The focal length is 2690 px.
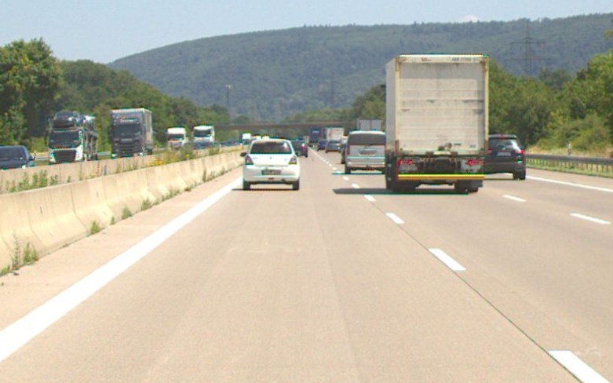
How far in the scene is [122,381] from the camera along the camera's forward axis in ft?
54.3

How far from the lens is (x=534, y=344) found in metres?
19.6

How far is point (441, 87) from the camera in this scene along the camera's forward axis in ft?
239

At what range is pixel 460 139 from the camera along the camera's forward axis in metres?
72.8

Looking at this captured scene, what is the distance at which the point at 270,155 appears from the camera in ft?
254

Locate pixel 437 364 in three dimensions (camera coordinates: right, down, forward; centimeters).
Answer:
(88, 115, 1804)

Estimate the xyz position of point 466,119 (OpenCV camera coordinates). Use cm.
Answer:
(434, -194, 7279)

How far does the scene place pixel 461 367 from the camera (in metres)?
17.6

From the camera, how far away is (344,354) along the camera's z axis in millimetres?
18681

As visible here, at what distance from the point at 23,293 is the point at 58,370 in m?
8.18

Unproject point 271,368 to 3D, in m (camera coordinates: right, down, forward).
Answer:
(-0.23, 1.14, 17.50)

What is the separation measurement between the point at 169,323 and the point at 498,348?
11.5ft

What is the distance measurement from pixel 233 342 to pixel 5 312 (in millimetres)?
3711

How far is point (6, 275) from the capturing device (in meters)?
27.7

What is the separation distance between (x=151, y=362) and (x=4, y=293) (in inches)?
300

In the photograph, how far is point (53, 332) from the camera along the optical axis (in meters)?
20.7
